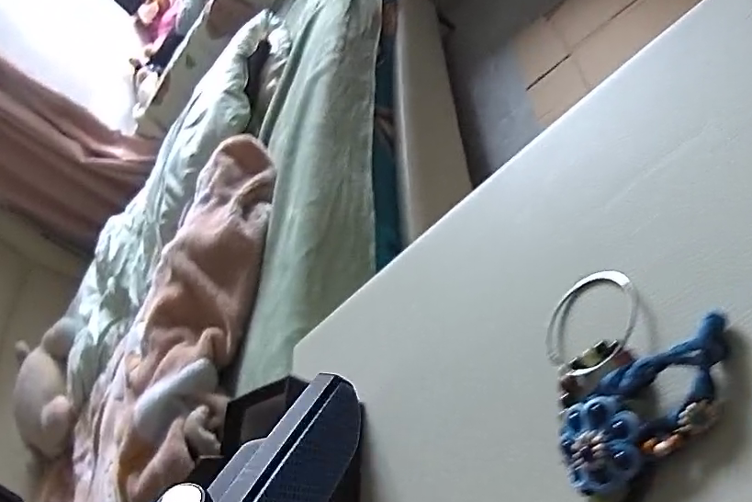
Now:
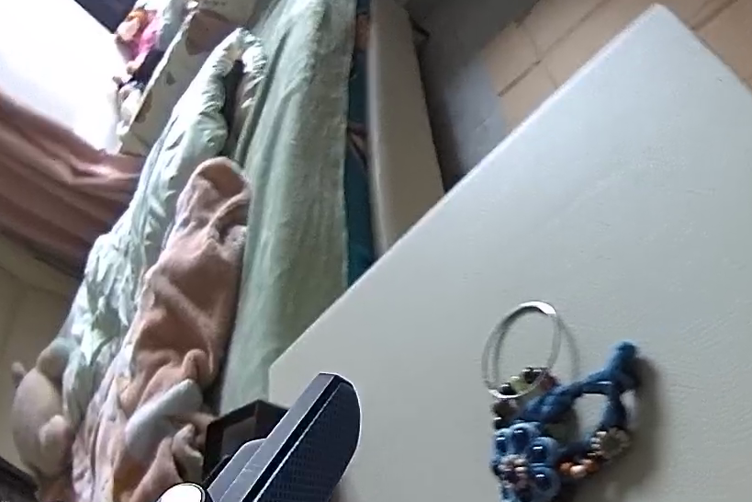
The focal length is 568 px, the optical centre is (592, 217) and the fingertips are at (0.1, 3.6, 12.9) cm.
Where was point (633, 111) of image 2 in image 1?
[708, 81]
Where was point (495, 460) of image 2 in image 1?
[566, 438]
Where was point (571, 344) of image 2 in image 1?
[648, 316]
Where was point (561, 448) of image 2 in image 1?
[642, 424]
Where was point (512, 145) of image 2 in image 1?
[570, 118]
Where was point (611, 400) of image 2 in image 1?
[701, 371]
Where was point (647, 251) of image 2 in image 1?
[732, 219]
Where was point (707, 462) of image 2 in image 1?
out of view
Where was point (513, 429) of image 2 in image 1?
[589, 405]
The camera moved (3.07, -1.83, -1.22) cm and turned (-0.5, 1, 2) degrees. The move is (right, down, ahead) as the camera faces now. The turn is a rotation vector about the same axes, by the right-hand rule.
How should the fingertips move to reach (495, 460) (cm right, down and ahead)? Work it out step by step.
Same point in image 1: (566, 438)
Lens distortion: too large to triangulate
Estimated depth: about 23.0 cm
Right of the camera: about -4.3 cm
Down from the camera: about 10.6 cm
Offset = (right, down, depth) - fingertips = (-4.3, 10.6, 23.0) - (0.1, 3.6, 12.9) = (-4.4, 7.0, 10.1) cm
Between the fingers? no
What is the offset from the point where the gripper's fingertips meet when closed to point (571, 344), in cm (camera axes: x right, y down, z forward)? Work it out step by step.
Same point in image 1: (648, 316)
Lens distortion: small
Corrected for the turn = (648, 316) rotated by (0.5, -1, -2) degrees = (641, 309)
Disparity in x = 641 - 571 = 70 px
Pixels from centre = 641 - 592 = 49 px
Depth = (focal length * move right - pixels from centre * move ahead) / disparity = (568 * 3.07 - 49 * (-1.22)) / 70 = (1743.76 - (-59.78)) / 70 = 1803.54 / 70 = 25.8 cm
Right of the camera = (x - centre x) * depth / focal length = (571 - 592) * 25.8 / 568 = -1.0 cm
Down from the camera = (y - centre y) * depth / focal length = (344 - 217) * 25.8 / 568 = 5.8 cm
Offset = (right, down, depth) - fingertips = (-1.0, 5.8, 25.8) - (0.1, 3.6, 12.9) = (-1.1, 2.2, 12.9) cm
Between the fingers? no
